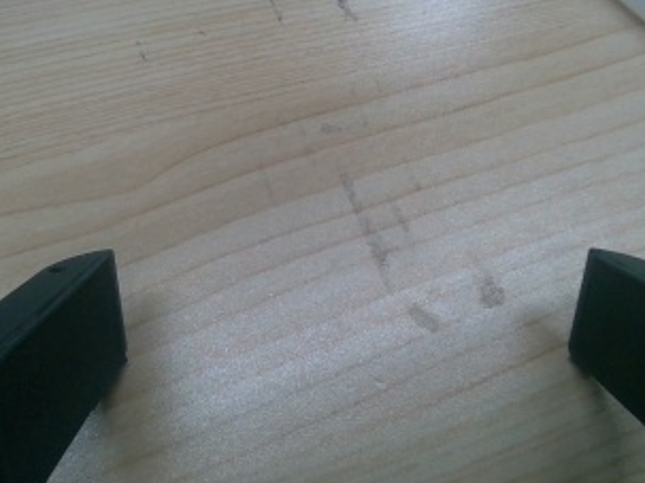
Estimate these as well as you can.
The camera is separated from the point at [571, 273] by 11.0 cm.
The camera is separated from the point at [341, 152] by 12.2 cm.
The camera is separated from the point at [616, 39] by 14.4 cm.
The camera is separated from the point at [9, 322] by 6.0 cm.
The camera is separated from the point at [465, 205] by 11.7 cm.
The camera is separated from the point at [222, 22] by 14.1 cm.
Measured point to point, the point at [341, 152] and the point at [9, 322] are 8.5 cm apart.
